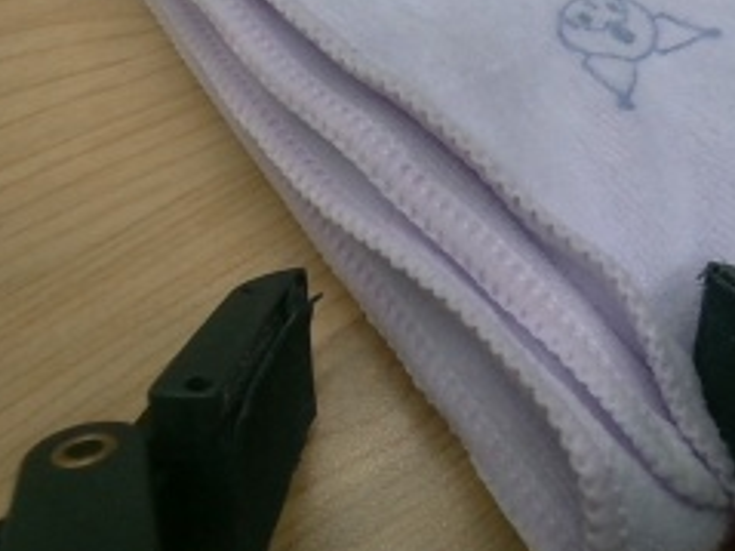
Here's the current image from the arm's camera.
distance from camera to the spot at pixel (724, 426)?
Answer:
7.8 cm
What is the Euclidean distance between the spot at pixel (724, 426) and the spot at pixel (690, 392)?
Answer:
0.6 cm
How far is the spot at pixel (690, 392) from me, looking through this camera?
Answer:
7.9 cm
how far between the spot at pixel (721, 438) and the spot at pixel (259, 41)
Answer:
8.1 cm
